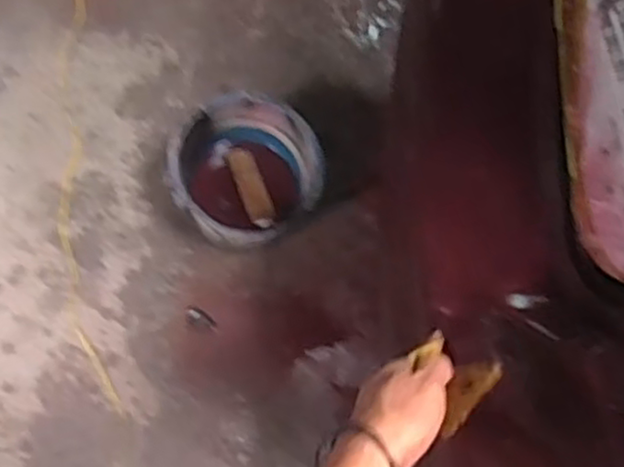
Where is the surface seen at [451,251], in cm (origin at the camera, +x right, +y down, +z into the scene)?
(14.7, 1.8, 76.9)

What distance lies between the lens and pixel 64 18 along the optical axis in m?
1.435

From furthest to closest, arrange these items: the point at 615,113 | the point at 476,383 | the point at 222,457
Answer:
the point at 222,457, the point at 615,113, the point at 476,383

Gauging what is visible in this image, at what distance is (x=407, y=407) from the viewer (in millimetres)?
521

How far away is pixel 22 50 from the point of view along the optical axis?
4.623 feet

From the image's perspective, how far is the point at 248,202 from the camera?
1.326 meters

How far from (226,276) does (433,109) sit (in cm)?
67.3

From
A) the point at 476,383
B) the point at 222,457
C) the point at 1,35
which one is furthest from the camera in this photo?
the point at 1,35

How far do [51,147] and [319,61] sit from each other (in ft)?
1.940

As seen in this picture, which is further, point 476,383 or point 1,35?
point 1,35

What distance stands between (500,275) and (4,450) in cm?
93.9

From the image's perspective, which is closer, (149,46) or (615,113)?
(615,113)

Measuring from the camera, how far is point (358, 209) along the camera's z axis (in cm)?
142.6

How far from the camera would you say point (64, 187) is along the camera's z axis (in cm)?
136.0

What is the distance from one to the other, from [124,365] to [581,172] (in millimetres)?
884

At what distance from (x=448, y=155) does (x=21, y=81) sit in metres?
0.994

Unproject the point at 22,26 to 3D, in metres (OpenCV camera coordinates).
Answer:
(-0.614, -0.440, 1.418)

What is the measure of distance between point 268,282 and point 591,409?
0.857m

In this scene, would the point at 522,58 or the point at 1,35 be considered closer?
the point at 522,58

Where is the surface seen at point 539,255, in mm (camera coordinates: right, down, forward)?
(226, 21, 730)

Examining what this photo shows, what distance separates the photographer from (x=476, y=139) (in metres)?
0.795

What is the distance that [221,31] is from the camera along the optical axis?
1.494 metres

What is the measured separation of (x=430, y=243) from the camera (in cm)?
77.9
